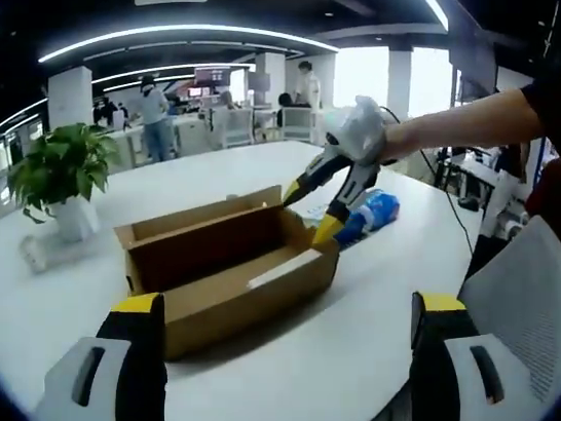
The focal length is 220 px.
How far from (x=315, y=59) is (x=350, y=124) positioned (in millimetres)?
6793

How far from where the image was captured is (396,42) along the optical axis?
3.419 meters

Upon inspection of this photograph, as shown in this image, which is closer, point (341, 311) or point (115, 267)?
point (341, 311)

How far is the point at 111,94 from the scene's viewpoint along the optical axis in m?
4.393

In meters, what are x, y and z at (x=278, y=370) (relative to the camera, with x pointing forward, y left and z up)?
(0.218, 0.003, -0.199)

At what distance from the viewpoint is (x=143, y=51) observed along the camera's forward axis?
137.71 inches

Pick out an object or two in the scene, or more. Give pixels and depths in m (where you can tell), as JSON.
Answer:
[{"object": "blue soft pack", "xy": [370, 213], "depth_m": 0.467}, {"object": "grey mesh chair", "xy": [532, 302]}, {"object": "open brown shoe box", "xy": [223, 272], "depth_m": 0.367}, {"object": "potted plant", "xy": [60, 169]}]

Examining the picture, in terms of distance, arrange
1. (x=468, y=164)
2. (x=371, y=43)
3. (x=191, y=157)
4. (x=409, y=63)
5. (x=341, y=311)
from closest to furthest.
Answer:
(x=341, y=311) < (x=468, y=164) < (x=191, y=157) < (x=409, y=63) < (x=371, y=43)

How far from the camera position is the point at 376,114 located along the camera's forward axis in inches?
9.07

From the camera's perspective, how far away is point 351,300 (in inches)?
12.42

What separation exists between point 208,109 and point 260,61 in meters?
3.921

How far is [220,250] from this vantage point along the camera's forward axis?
36.7cm

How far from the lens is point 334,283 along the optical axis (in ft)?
1.146

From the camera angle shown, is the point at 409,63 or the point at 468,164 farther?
the point at 409,63

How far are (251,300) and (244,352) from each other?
0.082 metres

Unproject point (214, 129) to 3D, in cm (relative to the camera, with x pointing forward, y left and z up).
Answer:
(290.3, 96.5, 116.0)

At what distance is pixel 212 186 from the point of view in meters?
0.699

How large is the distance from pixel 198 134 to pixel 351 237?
120.31 inches
